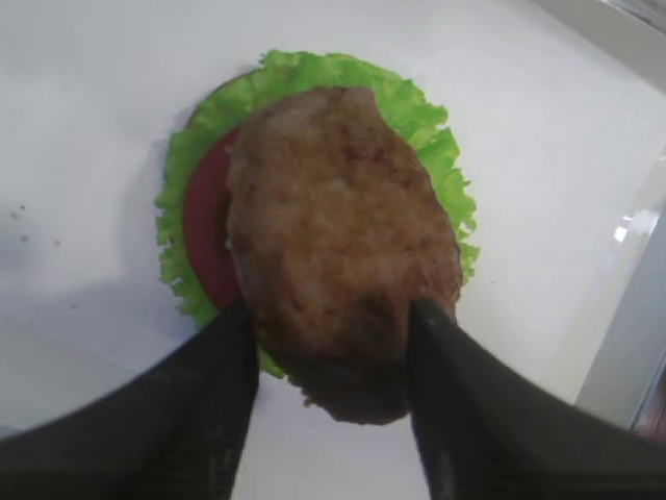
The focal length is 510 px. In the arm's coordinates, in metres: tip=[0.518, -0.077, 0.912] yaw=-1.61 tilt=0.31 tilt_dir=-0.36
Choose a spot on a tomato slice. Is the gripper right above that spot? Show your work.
Tomato slice: at (207, 225)
Spot straight below the gripper: (334, 338)
Offset right in the picture: about -0.036 m
Offset up in the picture: about 0.024 m
Picture right, in the arm's axes = (cos(yaw), sin(yaw)) = (cos(-1.61), sin(-1.61)) = (-0.039, -0.999)
Picture up, in the arm's axes = (-sin(yaw), cos(yaw)) = (0.999, -0.039)
Move = offset right * picture right + offset up * picture up = -0.036 * (-0.039, -0.999) + 0.024 * (0.999, -0.039) = (0.025, 0.035) m
Target = tip + move = (0.518, -0.077) + (0.025, 0.035) = (0.543, -0.042) m
Distance to move = sqrt(0.025^2 + 0.035^2) = 0.043 m
Lined up (within 0.02 m)? 0.043 >= 0.02, so no
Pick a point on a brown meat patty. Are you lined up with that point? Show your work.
Brown meat patty: at (338, 245)
Spot straight below the gripper: (334, 338)
Offset right in the picture: about 0.000 m
Offset up in the picture: about 0.023 m
Picture right, in the arm's axes = (cos(yaw), sin(yaw)) = (cos(-1.61), sin(-1.61)) = (-0.039, -0.999)
Picture up, in the arm's axes = (-sin(yaw), cos(yaw)) = (0.999, -0.039)
Move = offset right * picture right + offset up * picture up = 0.000 * (-0.039, -0.999) + 0.023 * (0.999, -0.039) = (0.023, -0.001) m
Target = tip + move = (0.518, -0.077) + (0.023, -0.001) = (0.541, -0.078) m
Distance to move = sqrt(0.023^2 + (-0.001)^2) = 0.023 m
Lined up (within 0.02 m)? 0.023 >= 0.02, so no
